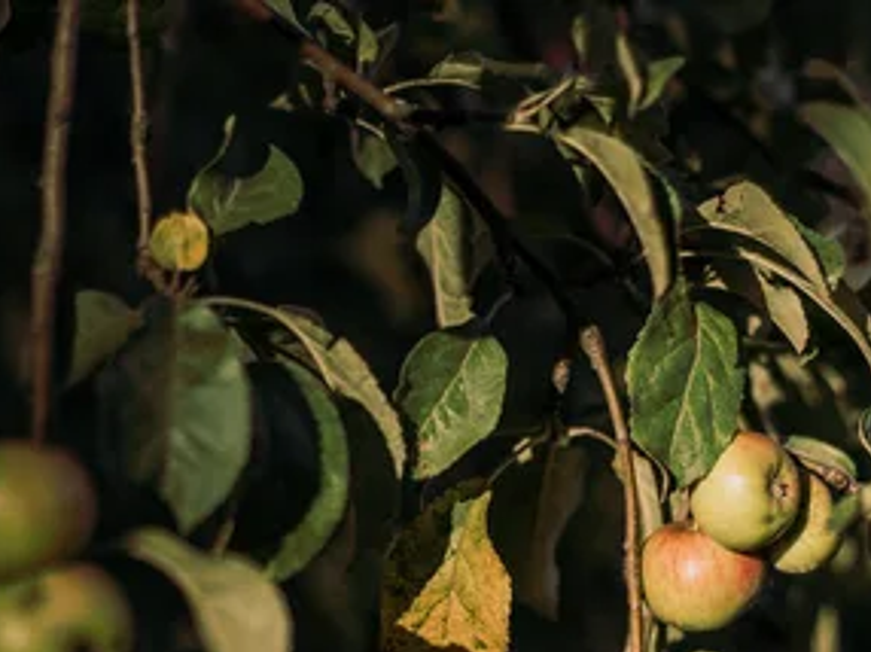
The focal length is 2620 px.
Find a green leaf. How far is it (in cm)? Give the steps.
Position in the image: (181, 409)
Edges: (172, 306), (193, 528)
Span in the image = √((193 - 172)² + (528 - 306)²) = 223 px
Physical span ≈ 6.9 cm
Depth = focal length × physical span / span in the image = 2620 × 6.9 / 223 = 81.1 cm
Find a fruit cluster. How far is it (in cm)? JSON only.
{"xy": [31, 580], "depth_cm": 79.1}
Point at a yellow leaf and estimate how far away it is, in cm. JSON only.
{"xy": [446, 595], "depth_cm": 98.5}
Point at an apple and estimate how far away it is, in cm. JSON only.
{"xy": [47, 638], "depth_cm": 77.9}
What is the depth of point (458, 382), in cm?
96.0
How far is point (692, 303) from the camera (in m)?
0.952
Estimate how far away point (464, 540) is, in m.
0.994
